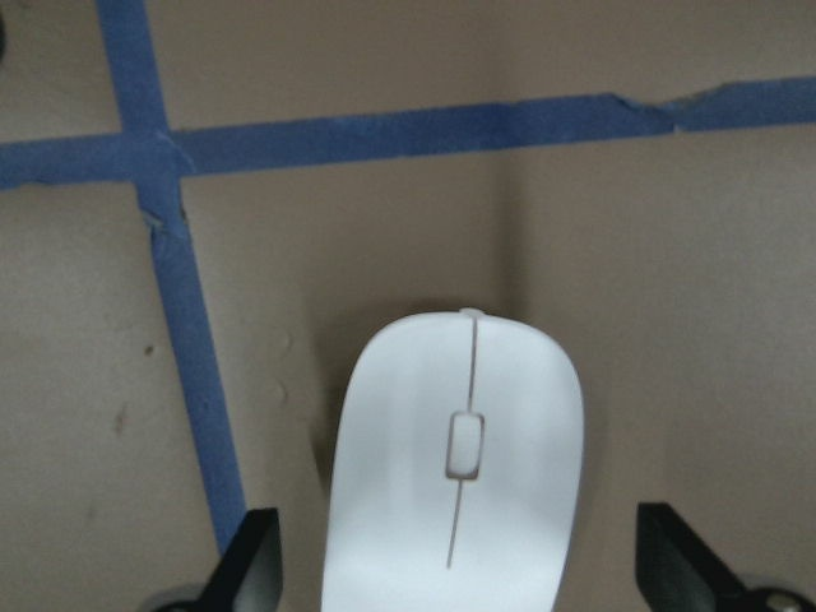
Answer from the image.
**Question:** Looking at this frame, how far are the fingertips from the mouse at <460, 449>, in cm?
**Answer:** 3.6 cm

